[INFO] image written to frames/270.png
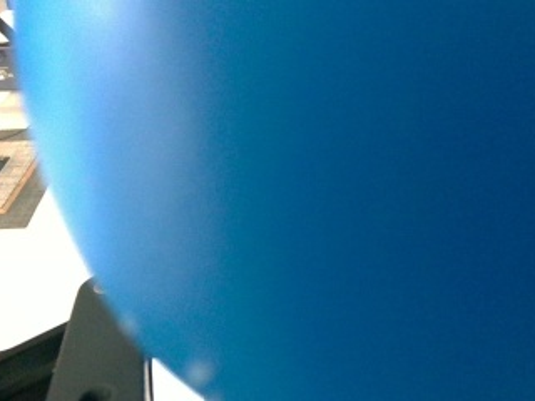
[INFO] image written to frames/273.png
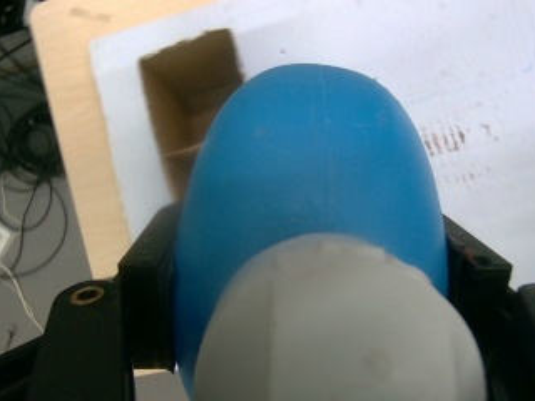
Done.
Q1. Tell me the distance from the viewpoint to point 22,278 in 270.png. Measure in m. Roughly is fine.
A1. The camera is 1.08 m from point 22,278 in 270.png.

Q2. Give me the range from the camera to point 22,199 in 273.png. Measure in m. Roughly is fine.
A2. 1.26 m or so.

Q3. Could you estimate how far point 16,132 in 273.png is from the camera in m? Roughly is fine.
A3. Approximately 1.22 m.

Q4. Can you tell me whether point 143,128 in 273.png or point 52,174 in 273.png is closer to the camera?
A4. Point 143,128 in 273.png, it seems.

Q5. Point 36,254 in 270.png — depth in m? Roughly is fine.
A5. Estimated at 1.14 m.

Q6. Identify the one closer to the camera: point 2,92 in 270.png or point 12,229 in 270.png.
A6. It looks like point 12,229 in 270.png is nearer.

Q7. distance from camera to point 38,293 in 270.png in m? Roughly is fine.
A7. Roughly 1.04 m.

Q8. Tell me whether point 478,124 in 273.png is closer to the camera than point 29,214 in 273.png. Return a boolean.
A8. true

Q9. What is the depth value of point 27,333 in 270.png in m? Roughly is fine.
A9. 0.95 m or so.

